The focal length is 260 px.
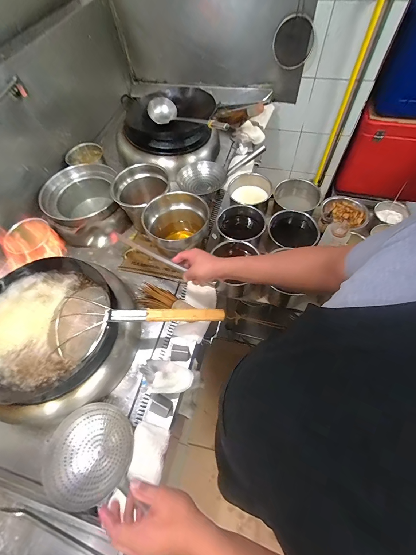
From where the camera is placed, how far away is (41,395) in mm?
701

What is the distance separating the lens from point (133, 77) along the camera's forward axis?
5.049ft

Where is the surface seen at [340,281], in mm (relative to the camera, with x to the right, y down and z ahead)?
(244, 7, 473)

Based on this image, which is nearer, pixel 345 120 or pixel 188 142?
pixel 188 142

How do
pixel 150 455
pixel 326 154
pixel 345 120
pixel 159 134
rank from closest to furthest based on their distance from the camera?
pixel 150 455 → pixel 159 134 → pixel 345 120 → pixel 326 154

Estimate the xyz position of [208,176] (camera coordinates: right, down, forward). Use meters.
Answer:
(0.003, -0.495, 1.256)

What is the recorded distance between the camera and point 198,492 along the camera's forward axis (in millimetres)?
1224

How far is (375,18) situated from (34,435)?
6.874 ft

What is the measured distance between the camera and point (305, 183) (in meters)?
1.004

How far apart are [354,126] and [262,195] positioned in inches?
38.13

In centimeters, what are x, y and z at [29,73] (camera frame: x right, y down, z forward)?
(-90.2, -102.9, 129.3)

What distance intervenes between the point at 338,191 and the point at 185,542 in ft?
6.867

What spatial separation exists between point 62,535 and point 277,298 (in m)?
0.825

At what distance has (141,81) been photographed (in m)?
1.559

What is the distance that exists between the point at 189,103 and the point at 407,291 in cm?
143.4

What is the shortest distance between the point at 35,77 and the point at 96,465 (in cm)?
175.8

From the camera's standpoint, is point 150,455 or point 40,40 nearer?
point 150,455

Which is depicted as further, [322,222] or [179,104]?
[179,104]

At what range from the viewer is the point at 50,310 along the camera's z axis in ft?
2.593

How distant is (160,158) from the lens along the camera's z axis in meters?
1.272

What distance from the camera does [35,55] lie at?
49.63 inches

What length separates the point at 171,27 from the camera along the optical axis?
1296mm

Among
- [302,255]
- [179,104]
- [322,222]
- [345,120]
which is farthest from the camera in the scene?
[345,120]
